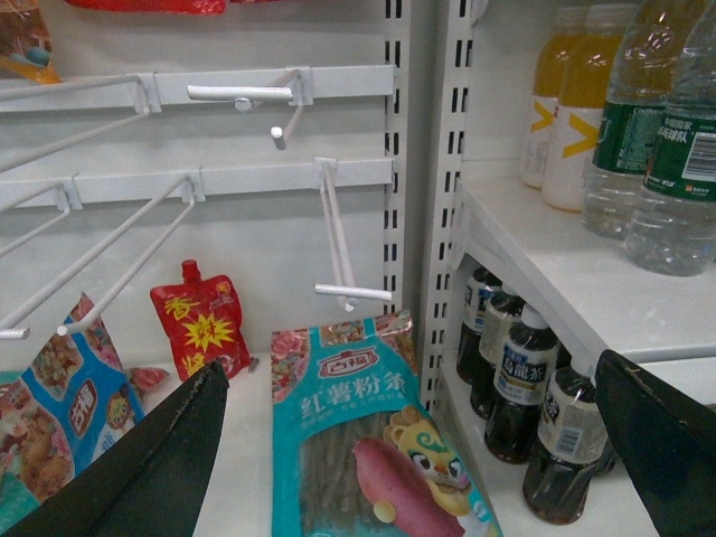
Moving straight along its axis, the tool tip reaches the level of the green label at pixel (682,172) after 23 cm.
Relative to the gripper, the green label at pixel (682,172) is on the right.
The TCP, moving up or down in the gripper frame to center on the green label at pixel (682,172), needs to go 2 cm down.
